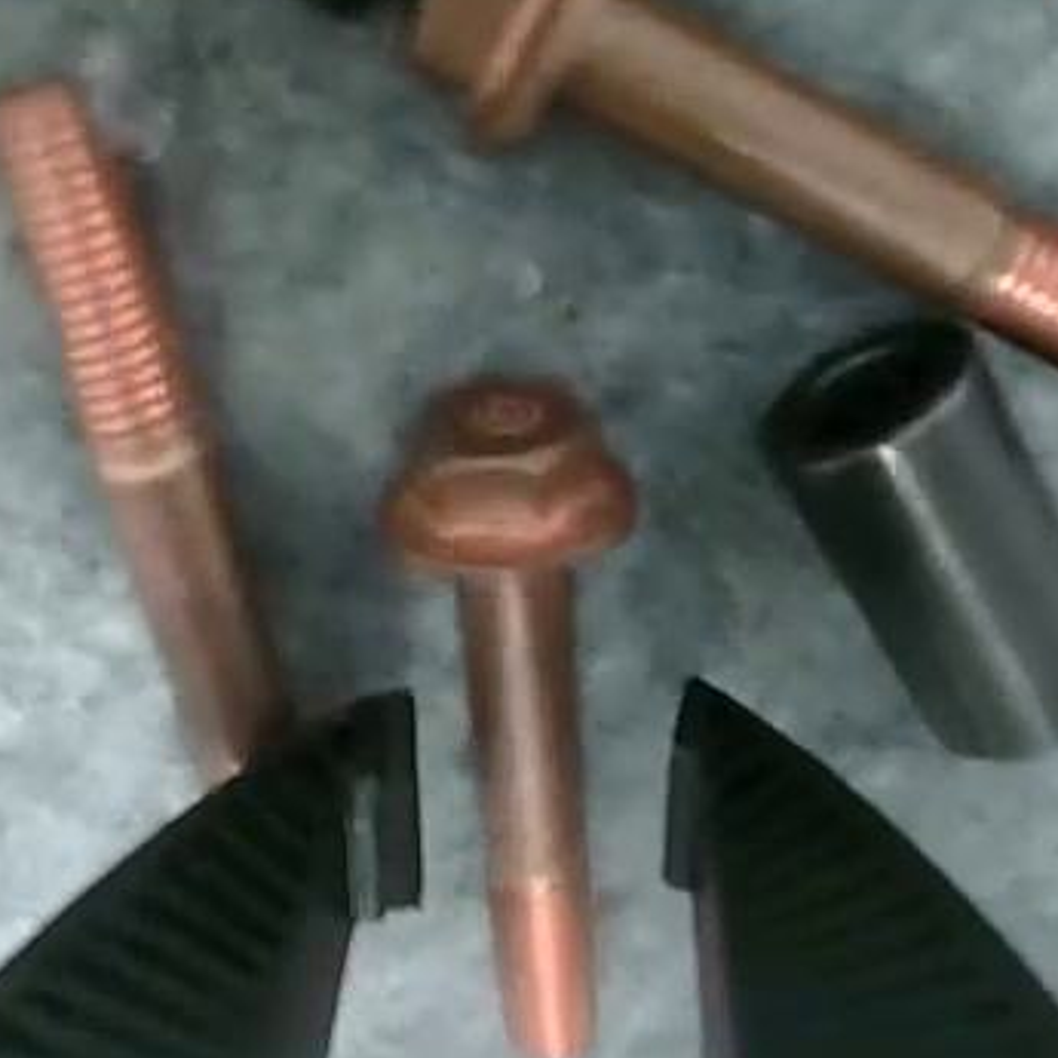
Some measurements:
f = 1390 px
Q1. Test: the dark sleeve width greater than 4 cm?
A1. nope

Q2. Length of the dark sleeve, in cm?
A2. ~3.6 cm

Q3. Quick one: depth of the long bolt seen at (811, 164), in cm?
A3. ~9.3 cm

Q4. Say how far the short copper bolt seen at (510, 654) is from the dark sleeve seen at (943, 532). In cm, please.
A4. ~3.5 cm

